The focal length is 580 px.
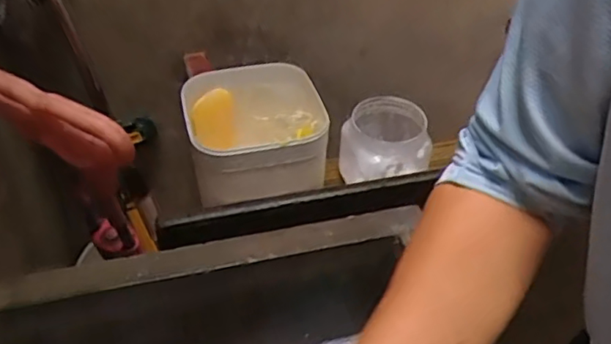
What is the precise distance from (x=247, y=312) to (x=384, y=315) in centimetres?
33.5

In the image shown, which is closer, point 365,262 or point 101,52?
point 365,262

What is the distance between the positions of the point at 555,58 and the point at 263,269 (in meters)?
0.39

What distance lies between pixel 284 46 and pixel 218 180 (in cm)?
49.3

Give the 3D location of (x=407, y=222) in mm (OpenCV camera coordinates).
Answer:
(111, 55, 635)

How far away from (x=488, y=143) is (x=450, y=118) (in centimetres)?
106.3

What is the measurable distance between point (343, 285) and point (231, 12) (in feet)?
2.20

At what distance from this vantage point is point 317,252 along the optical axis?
609mm

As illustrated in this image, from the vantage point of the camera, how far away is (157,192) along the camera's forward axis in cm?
118.5

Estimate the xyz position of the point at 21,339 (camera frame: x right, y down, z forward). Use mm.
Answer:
(-275, 163, 564)

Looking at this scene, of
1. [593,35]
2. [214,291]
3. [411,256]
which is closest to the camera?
[593,35]

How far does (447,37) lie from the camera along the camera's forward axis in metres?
1.21

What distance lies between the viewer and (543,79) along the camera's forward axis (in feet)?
0.97

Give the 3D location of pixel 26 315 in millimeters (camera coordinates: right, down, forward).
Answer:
(-263, 135, 549)

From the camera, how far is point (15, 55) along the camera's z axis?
85.8cm

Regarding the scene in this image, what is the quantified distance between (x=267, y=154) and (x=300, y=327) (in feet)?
0.69

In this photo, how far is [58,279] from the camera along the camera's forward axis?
564mm

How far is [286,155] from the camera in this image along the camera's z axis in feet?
2.11

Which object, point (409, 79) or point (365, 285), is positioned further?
point (409, 79)

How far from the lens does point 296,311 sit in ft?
2.17

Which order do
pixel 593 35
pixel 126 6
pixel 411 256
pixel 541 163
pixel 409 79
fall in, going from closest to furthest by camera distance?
pixel 593 35
pixel 541 163
pixel 411 256
pixel 126 6
pixel 409 79

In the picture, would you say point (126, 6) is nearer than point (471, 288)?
No

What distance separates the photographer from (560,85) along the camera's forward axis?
0.959 feet
